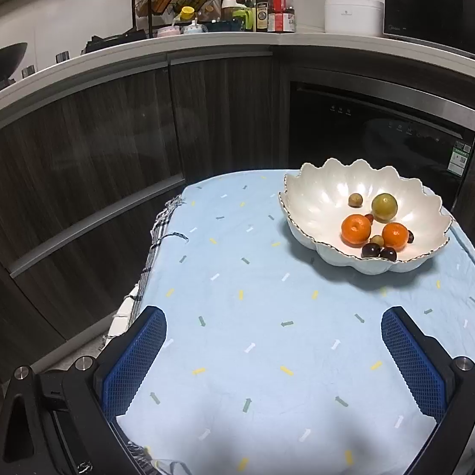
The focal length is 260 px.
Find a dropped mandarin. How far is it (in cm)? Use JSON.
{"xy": [356, 227], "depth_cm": 37.8}
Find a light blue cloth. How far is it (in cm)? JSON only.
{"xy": [275, 389], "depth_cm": 23.3}
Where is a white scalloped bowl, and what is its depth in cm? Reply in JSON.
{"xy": [313, 200], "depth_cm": 47.0}
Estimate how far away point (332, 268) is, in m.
0.366
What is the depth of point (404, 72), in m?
0.494
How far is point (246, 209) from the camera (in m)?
0.478
